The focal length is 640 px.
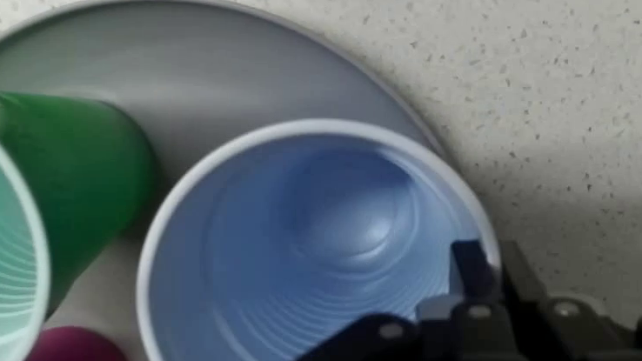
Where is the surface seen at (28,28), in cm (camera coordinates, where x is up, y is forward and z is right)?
(6.1, 27.1, -11.7)

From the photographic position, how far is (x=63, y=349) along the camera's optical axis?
277 millimetres

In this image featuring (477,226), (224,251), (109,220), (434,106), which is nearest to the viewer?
(477,226)

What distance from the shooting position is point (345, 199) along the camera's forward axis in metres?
0.245

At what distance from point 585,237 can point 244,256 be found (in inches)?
6.06

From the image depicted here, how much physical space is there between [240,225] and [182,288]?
34mm

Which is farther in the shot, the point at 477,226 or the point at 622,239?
the point at 622,239

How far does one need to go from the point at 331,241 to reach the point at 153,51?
0.106 metres

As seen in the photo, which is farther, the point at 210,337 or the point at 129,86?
the point at 129,86

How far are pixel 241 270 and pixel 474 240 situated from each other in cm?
7.4

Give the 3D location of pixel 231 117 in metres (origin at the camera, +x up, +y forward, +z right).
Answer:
(0.026, 0.270, -0.036)

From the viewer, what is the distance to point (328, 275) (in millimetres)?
239

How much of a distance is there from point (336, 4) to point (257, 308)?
128 mm

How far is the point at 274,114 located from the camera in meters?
0.267

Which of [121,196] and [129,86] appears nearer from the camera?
[121,196]

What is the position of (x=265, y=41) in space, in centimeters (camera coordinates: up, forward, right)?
(5.5, 26.1, -2.2)

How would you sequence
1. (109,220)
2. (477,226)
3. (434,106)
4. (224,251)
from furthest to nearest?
1. (434,106)
2. (109,220)
3. (224,251)
4. (477,226)

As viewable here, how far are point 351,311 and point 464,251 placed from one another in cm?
7.6

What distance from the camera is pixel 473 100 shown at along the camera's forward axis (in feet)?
0.856

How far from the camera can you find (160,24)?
265 mm

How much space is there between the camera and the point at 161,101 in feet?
0.890

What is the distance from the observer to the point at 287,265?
0.742 ft

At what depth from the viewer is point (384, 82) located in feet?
0.862
